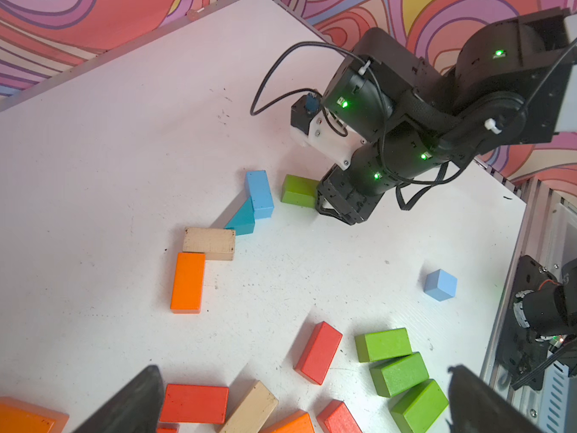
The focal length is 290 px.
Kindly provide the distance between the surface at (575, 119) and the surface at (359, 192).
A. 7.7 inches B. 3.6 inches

A.

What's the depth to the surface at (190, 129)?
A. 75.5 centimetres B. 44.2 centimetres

B.

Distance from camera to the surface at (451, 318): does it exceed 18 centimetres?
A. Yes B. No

A.

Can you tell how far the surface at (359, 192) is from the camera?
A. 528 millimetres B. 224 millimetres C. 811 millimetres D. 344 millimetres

D.

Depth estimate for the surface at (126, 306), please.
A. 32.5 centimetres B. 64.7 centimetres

A.

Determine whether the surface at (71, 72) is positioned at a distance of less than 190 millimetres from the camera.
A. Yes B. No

B.

